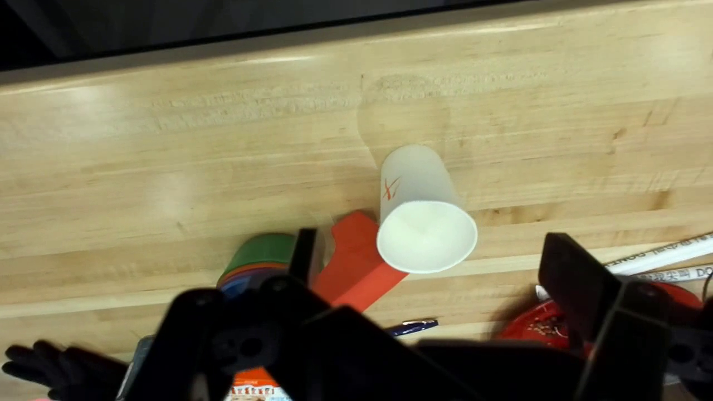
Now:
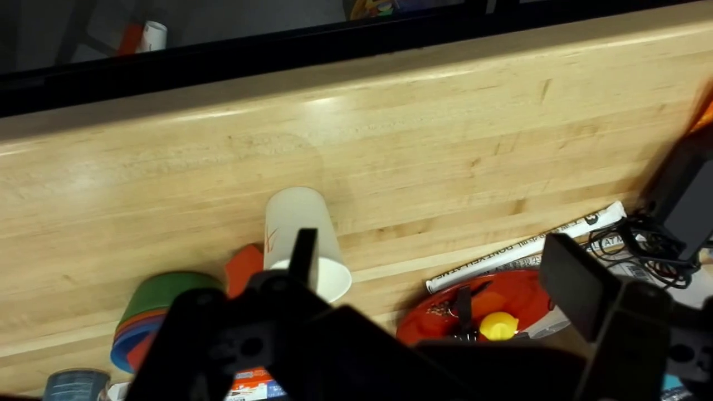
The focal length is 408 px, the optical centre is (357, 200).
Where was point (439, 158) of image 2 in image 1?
[578, 124]
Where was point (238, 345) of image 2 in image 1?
on the gripper
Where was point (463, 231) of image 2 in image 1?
[589, 225]
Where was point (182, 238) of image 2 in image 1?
[294, 193]
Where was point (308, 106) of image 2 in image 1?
[446, 45]
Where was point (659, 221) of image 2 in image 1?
out of view
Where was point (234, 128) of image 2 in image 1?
[368, 66]
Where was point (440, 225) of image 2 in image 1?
[564, 213]
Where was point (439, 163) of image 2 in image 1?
[577, 131]
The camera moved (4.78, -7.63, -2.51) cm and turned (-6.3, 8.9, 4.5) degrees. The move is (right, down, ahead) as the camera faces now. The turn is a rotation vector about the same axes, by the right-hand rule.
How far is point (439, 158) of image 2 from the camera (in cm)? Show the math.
Same point in image 1: (578, 124)
Lens distortion: small
Without the rotation = (578, 124) rotated by (6.3, -8.9, -4.5) degrees = (499, 69)
Disparity in y = 69 − 158 = -89 px
Pixels from centre = 69 − 200 = -131 px
Depth = (focal length × move down − pixels from centre × move ahead) ÷ disparity = (408 × (-7.63) − (-131) × (-2.51)) ÷ (-89) = (-3113.04 − 328.81) ÷ (-89) = -3441.85 ÷ (-89) = 38.7 cm
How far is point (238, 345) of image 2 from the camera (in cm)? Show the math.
Same point in image 1: it moves with the camera, so can't triangulate
Depth by eye ≈ 10.9 cm
